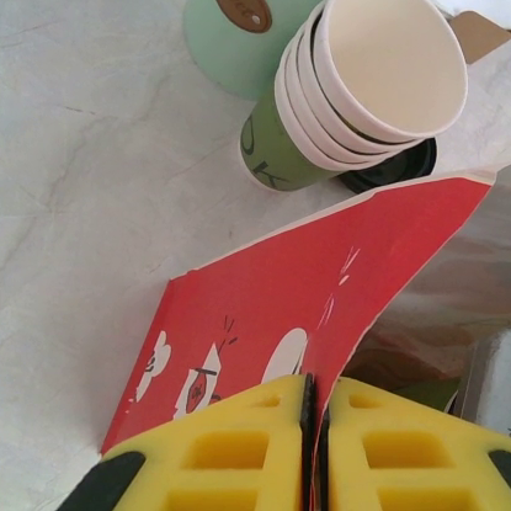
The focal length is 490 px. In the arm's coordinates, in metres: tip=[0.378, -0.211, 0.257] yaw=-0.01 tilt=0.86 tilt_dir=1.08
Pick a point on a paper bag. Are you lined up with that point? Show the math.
Paper bag: pixel (459, 259)
Where the gripper would land if lowered straight down: (184, 381)
Error right in the picture ≈ 0.077 m
Error up in the picture ≈ 0.041 m
Picture right, in the arm's axes = (cos(yaw), sin(yaw)) = (cos(-0.01), sin(-0.01)) = (1.000, -0.010)
Picture up, in the arm's axes = (-sin(yaw), cos(yaw)) = (0.010, 1.000)
Move = error right · picture right + error up · picture up = 0.077 · (1.000, -0.010) + 0.041 · (0.010, 1.000) = (0.077, 0.040) m
New position = tip + move = (0.378, -0.211) + (0.077, 0.040) = (0.455, -0.171) m
Length of the move = √(0.077² + 0.040²) = 0.087 m
Lined up (within 0.02 m)? 0.087 ≥ 0.02, so no
